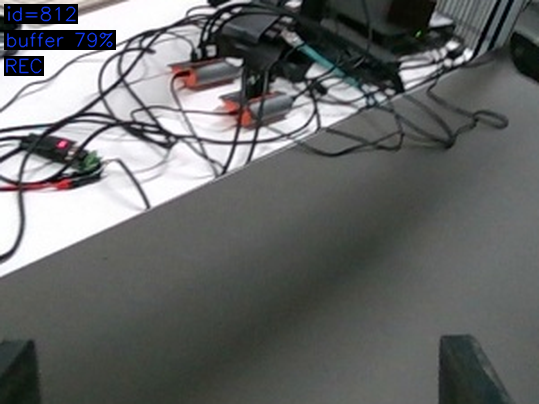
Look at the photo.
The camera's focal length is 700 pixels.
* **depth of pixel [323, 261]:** 752mm.
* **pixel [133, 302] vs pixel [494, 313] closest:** Pixel [133, 302].
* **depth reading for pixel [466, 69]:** 1317mm.
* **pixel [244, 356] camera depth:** 624mm.
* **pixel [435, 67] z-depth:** 1267mm.
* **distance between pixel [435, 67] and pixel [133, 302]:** 832mm.
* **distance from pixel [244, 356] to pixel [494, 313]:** 293mm.
